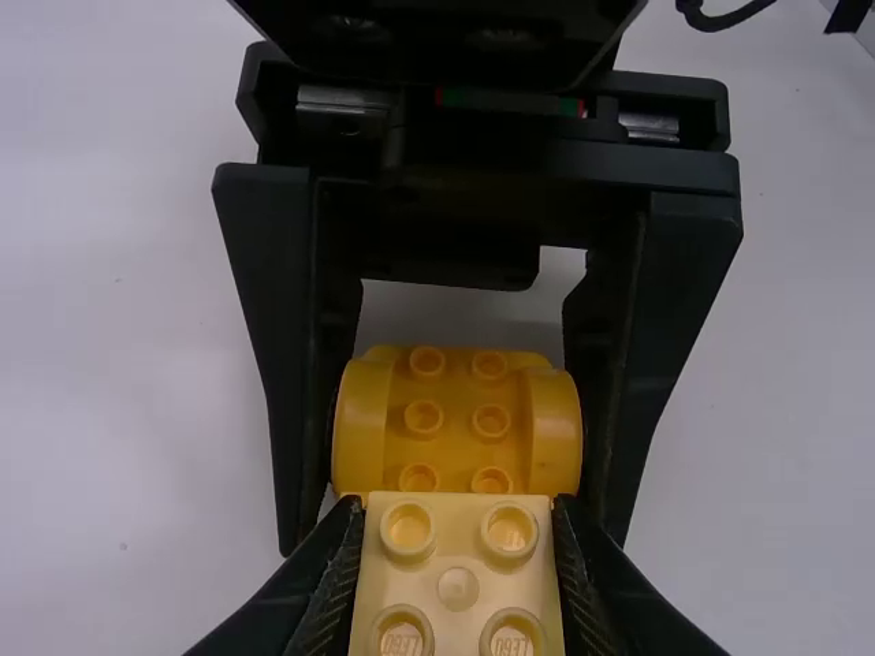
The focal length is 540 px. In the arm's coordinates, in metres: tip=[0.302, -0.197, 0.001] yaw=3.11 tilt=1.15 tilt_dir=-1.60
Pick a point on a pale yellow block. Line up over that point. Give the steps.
Pale yellow block: pixel (458, 591)
Where the gripper would land: (451, 526)
Gap right in the image: about 0.001 m
Gap up in the image: about -0.012 m
Image right, in the arm's axes = (cos(yaw), sin(yaw)) = (cos(3.11), sin(3.11)) = (-1.000, 0.032)
Image up, in the arm's axes = (-sin(yaw), cos(yaw)) = (-0.032, -1.000)
Move = gap right * image right + gap up * image up = 0.001 * (-1.000, 0.032) + (-0.012) * (-0.032, -1.000) = (-0.001, 0.012) m
Target = tip + move = (0.302, -0.197) + (-0.001, 0.012) = (0.301, -0.185) m
Distance to move = sqrt((-0.001)^2 + 0.012^2) = 0.012 m
Lined up before moving (within 0.02 m)? 0.012 < 0.02, so yes
